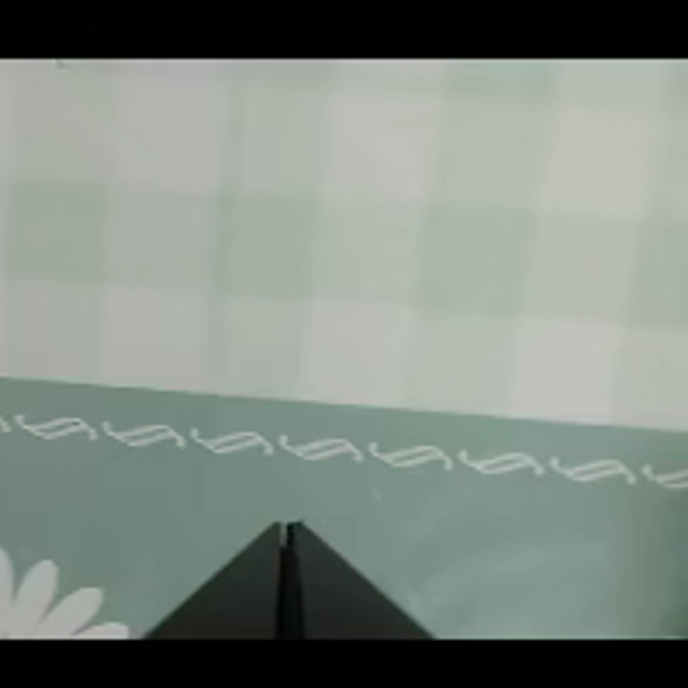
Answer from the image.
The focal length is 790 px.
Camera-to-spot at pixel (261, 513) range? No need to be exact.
approx. 34cm

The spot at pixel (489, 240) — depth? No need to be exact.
approx. 33cm

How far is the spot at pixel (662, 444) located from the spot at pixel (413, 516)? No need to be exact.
approx. 11cm

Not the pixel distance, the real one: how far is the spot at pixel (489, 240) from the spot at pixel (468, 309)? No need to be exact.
approx. 3cm

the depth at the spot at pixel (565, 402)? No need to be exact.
approx. 34cm

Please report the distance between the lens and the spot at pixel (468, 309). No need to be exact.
approx. 33cm

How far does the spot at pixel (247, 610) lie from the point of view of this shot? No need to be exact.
approx. 14cm

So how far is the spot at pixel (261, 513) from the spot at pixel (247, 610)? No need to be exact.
approx. 20cm

